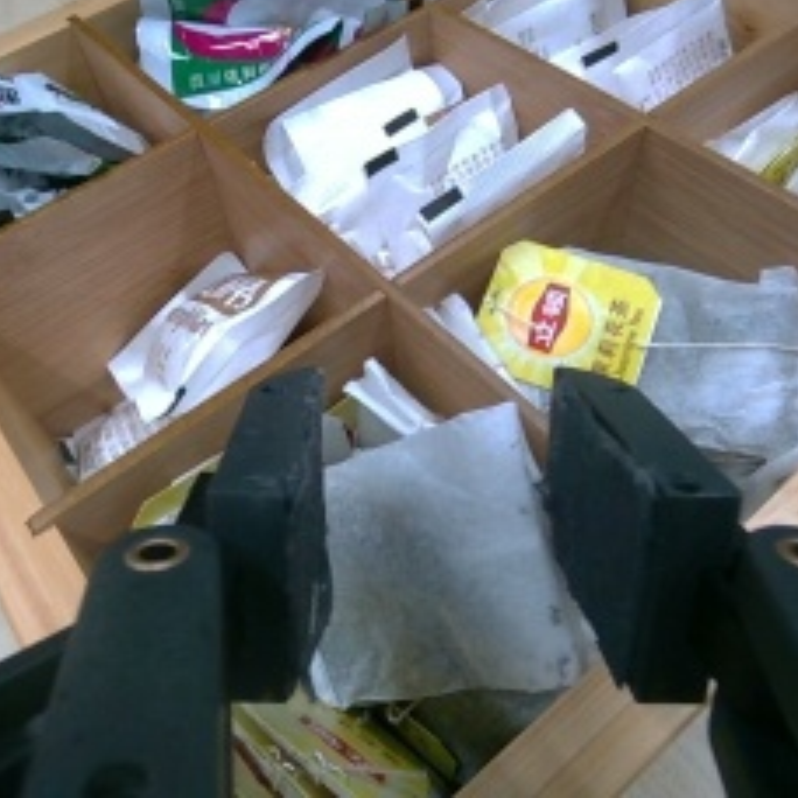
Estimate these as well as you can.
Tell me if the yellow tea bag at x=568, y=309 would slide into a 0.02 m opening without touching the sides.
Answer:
nope
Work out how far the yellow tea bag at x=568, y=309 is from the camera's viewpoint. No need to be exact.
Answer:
15 cm
